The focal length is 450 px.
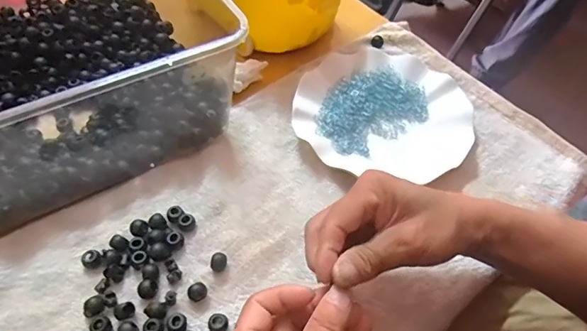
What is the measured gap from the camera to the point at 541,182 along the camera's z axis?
44.8cm

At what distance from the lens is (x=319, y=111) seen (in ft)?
1.560

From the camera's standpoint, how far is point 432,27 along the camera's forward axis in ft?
5.093

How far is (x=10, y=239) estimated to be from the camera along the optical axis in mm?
388

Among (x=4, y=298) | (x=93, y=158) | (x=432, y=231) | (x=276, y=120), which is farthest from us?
(x=276, y=120)

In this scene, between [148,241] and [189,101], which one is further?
[189,101]

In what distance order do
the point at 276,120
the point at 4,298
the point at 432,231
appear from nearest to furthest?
the point at 432,231
the point at 4,298
the point at 276,120

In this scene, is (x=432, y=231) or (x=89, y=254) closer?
(x=432, y=231)

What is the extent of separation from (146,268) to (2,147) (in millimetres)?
196

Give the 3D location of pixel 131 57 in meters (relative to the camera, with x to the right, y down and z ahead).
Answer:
(-0.180, -0.120, 0.502)

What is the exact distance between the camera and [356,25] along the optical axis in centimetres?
60.8

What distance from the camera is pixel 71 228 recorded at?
398 millimetres

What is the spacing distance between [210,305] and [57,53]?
334 mm

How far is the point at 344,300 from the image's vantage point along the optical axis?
0.295 m

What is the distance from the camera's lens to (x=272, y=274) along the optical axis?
384mm

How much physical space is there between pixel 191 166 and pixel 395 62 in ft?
0.850

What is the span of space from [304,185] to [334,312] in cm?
16.8

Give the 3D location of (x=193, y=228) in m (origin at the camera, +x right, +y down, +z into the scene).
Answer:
(-0.090, 0.056, 0.404)

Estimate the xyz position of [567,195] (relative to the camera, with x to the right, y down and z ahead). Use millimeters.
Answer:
(269, 30, 444)

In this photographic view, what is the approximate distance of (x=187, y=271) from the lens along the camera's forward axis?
381 mm

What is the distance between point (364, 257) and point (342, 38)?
373mm

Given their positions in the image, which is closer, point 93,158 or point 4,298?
point 4,298

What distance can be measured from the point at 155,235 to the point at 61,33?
0.277m
